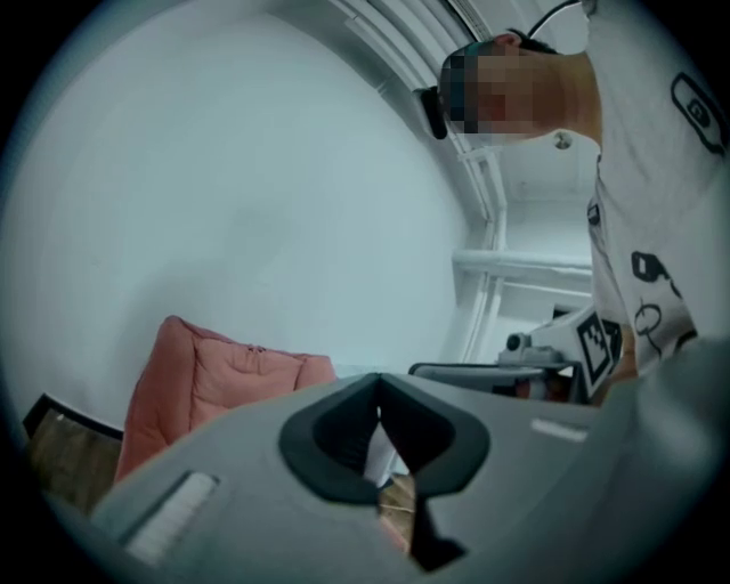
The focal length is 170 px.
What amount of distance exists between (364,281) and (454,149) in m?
1.87

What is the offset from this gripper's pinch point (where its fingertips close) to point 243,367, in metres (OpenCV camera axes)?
(-0.434, 0.204, 0.363)

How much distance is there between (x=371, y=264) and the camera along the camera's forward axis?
3.591ft

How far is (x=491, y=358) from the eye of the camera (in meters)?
1.65

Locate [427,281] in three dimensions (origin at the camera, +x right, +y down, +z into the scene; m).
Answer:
(0.522, -0.095, 1.545)

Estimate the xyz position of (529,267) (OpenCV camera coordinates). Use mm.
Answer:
(1546, -233, 1313)

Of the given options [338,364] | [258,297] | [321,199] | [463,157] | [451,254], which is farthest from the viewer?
[451,254]

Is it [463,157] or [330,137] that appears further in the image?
[463,157]

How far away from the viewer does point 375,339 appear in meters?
1.22

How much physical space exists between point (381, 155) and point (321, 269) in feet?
2.97

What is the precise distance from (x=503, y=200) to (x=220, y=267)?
8.099 ft

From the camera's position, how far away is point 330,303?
3.106 ft

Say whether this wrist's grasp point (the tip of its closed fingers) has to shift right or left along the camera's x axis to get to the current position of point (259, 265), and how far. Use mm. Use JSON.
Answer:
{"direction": "left", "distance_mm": 501}

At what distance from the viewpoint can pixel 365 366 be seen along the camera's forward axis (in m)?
1.18

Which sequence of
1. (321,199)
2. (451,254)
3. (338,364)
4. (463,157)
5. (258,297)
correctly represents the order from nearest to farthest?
1. (258,297)
2. (321,199)
3. (338,364)
4. (463,157)
5. (451,254)

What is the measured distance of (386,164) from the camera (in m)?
1.05

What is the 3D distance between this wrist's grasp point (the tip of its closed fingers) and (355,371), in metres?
1.05

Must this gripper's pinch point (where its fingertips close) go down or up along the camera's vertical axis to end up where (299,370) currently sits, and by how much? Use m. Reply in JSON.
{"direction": "down", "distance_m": 0.261}

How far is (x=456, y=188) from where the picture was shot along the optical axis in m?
1.74

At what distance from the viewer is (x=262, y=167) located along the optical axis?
1.984 ft

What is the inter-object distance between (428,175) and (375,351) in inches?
63.52

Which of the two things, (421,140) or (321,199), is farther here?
(421,140)

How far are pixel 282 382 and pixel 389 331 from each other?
892 mm

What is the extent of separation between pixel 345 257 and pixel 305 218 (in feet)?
1.00

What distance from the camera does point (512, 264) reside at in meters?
1.40

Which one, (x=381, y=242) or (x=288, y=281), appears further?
(x=381, y=242)

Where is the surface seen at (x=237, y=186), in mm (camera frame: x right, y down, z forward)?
(-565, -448, 558)
